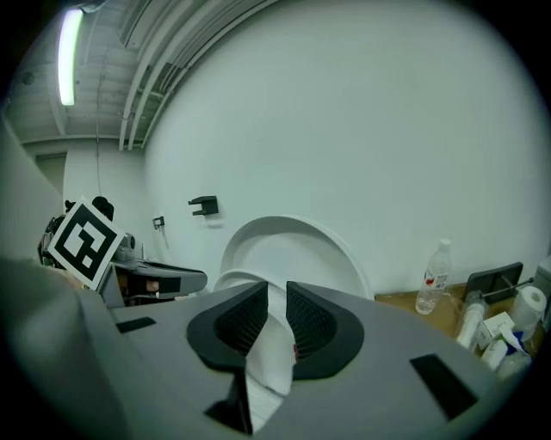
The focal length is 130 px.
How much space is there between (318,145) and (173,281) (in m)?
0.49

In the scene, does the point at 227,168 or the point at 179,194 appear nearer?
the point at 227,168

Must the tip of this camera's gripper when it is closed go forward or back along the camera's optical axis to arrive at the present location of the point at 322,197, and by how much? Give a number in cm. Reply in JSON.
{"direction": "forward", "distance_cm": 30.3}

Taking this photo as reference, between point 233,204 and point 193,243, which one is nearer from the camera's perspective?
point 233,204

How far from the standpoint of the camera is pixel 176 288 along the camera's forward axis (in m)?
0.11

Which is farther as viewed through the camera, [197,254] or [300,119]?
[197,254]

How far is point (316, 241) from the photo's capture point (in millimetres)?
209

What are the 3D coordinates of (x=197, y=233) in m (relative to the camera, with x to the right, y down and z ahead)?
(-0.549, 0.098, 0.828)

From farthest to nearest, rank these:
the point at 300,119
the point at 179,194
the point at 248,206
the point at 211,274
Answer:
1. the point at 179,194
2. the point at 211,274
3. the point at 248,206
4. the point at 300,119

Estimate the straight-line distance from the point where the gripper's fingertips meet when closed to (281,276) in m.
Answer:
0.15

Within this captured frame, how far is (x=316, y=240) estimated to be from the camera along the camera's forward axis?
20.8cm

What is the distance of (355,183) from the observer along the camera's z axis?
35.2 centimetres

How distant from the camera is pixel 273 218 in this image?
0.23 metres

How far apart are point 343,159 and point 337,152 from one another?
32 mm

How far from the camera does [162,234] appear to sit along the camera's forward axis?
129.4 centimetres

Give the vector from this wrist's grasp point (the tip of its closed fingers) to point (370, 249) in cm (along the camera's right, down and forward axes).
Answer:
(30.6, 4.3, 24.6)

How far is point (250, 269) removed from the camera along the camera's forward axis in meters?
0.29

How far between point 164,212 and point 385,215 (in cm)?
174.0

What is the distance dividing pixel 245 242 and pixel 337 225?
289 mm

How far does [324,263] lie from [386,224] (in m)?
0.29

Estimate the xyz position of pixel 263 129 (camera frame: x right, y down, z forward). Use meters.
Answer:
(-0.054, -0.376, 0.476)

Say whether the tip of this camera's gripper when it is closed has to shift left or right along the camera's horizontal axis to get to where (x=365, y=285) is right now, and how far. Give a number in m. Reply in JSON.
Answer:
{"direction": "right", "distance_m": 0.123}

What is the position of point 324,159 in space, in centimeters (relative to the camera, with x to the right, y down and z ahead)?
(15.7, -19.6, 38.7)

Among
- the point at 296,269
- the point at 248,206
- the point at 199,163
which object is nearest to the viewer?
the point at 296,269

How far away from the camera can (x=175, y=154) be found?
2.911ft

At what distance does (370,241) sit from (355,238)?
0.05m

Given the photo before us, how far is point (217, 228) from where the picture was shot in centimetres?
70.2
